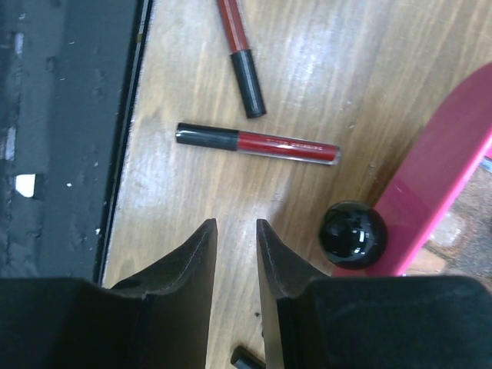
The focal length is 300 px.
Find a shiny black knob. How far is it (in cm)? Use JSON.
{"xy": [354, 232], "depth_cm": 12.6}
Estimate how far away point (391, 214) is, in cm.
13.7
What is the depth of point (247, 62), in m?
0.175
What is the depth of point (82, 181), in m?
0.203
